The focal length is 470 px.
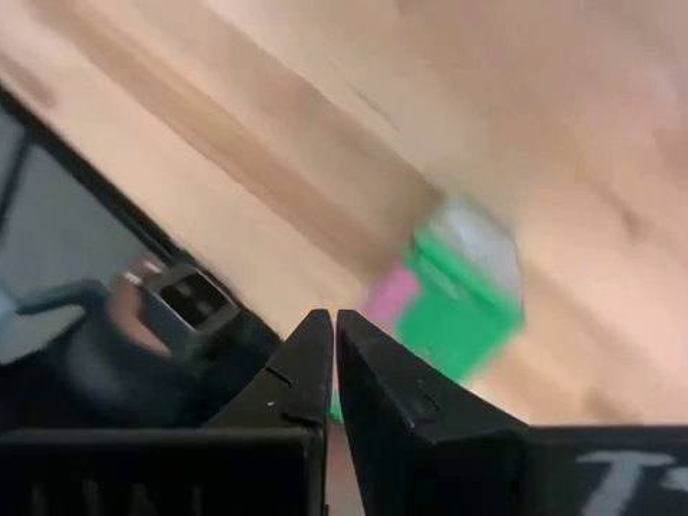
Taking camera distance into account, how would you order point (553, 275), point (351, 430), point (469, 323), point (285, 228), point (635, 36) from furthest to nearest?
point (285, 228)
point (553, 275)
point (635, 36)
point (469, 323)
point (351, 430)

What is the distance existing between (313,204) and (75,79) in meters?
0.206

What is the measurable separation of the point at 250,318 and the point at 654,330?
22.2 cm

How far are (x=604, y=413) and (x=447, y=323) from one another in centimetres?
16.2

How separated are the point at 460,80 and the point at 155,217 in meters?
0.220

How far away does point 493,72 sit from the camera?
9.28 inches

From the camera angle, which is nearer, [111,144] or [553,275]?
[553,275]

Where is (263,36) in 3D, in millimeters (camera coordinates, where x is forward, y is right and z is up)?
(269, -47, 129)

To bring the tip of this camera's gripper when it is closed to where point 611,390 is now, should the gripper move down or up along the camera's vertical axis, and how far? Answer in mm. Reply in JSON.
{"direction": "down", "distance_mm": 49}

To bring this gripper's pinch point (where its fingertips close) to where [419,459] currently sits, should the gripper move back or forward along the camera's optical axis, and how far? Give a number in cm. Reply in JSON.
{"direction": "back", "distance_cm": 5.3}

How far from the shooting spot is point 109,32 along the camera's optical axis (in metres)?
0.304

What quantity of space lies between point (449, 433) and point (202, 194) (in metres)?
0.281

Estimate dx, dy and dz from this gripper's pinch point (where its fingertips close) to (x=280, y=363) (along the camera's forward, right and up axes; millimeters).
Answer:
(-33, -10, 1)

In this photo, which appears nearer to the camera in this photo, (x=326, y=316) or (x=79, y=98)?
(x=326, y=316)

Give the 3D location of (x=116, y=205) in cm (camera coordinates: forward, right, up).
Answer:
(33.7, -17.1, 3.9)

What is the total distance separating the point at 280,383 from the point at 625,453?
0.146ft

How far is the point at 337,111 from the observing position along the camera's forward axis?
0.870 feet

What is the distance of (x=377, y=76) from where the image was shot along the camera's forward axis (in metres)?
0.254

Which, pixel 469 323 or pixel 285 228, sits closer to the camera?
pixel 469 323

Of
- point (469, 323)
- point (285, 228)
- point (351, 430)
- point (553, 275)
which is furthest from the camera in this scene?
point (285, 228)

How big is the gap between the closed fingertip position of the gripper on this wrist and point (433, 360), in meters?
0.054

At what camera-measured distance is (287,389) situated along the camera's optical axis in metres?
0.069

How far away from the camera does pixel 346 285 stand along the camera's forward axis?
0.949 feet

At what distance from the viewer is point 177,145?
30.6 cm

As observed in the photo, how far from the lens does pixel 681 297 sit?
23.4 cm

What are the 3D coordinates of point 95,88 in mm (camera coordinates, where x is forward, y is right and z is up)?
(319, -179, 122)

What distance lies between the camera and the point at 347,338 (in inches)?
3.52
